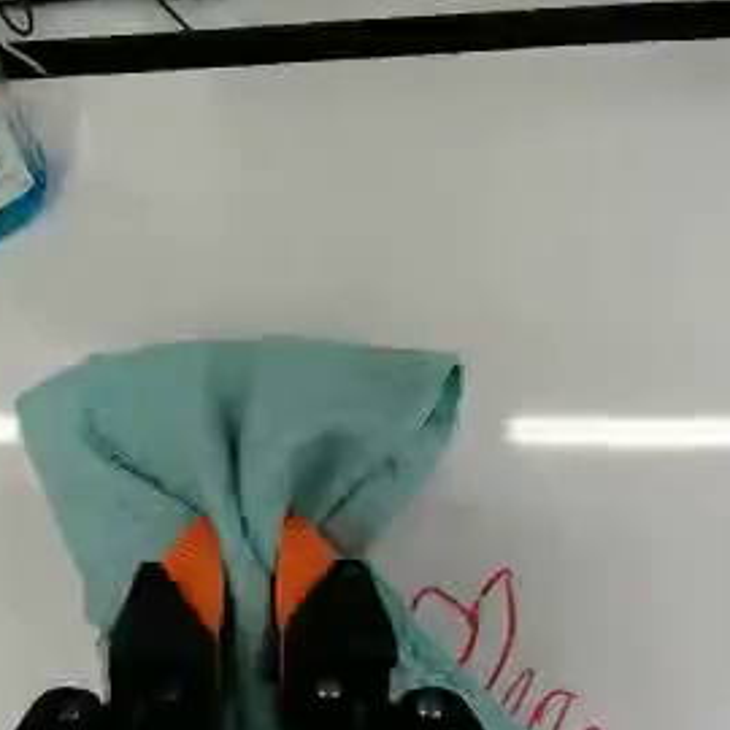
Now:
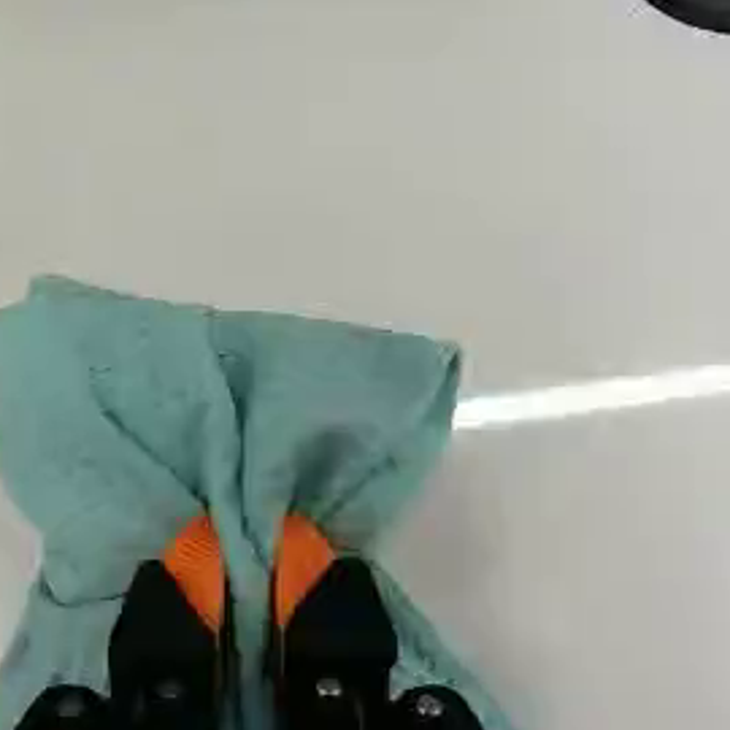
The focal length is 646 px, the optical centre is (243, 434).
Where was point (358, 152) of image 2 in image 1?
[632, 295]
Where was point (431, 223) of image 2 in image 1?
[696, 374]
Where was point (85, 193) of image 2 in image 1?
[386, 298]
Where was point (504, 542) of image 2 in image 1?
out of view
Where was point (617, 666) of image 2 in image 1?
out of view
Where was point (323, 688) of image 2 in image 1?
on the gripper
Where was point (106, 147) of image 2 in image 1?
[405, 256]
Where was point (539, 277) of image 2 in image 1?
out of view
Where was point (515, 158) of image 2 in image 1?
out of view
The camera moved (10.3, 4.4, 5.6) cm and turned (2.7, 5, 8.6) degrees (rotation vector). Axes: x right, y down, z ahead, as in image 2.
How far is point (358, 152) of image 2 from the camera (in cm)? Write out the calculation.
Match in image 1: (632, 295)
Lens distortion: small
Without the rotation = (632, 295) rotated by (-2.7, -5, -8.6) degrees = (534, 283)
Parallax in x = 534 - 358 = 176 px
Pixels from centre = 534 - 243 = 291 px
Depth = (focal length * move right - pixels from centre * move ahead) / parallax = (646 * 10.3 - 291 * 5.6) / 176 = (6653.8 - 1629.6) / 176 = 5024.2 / 176 = 28.5 cm
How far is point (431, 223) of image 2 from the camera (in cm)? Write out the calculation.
Match in image 1: (696, 374)
Lens distortion: small
Without the rotation = (696, 374) rotated by (-2.7, -5, -8.6) degrees = (604, 348)
Parallax in x = 604 - 431 = 173 px
Pixels from centre = 604 - 243 = 361 px
Depth = (focal length * move right - pixels from centre * move ahead) / parallax = (646 * 10.3 - 361 * 5.6) / 173 = (6653.8 - 2021.6) / 173 = 4632.2 / 173 = 26.8 cm
